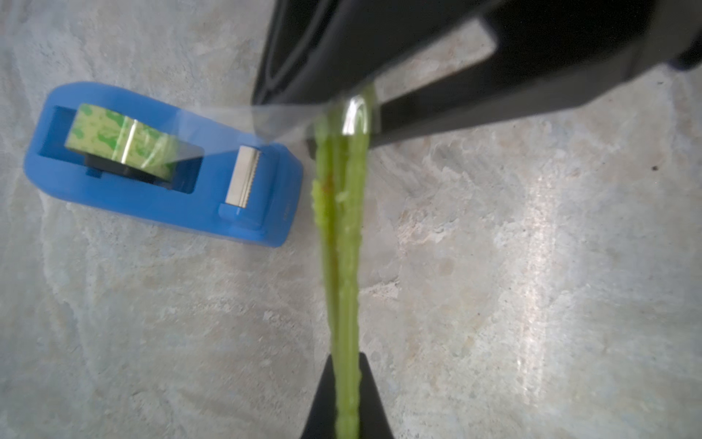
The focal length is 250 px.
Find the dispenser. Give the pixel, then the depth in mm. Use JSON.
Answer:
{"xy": [265, 213], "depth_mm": 120}

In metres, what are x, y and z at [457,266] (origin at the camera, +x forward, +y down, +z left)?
(0.133, 0.022, -0.060)

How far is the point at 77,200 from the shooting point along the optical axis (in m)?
0.11

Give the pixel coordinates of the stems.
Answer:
(342, 265)

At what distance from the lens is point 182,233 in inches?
5.93

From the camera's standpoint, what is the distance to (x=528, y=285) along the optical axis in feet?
0.42

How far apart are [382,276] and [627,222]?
0.428ft

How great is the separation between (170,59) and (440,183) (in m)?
0.20

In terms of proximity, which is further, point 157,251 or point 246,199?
point 157,251

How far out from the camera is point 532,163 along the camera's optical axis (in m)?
0.14

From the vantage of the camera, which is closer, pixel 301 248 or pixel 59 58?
pixel 301 248

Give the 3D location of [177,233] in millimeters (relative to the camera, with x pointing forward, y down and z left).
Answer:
(151, 6, 103)

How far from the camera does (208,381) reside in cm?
13.8

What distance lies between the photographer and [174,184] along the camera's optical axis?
118 millimetres

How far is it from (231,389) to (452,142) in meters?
0.18

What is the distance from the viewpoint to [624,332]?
0.12 meters

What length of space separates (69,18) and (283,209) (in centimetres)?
22.5

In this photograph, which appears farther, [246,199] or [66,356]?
[66,356]

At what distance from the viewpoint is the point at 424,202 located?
13.9cm
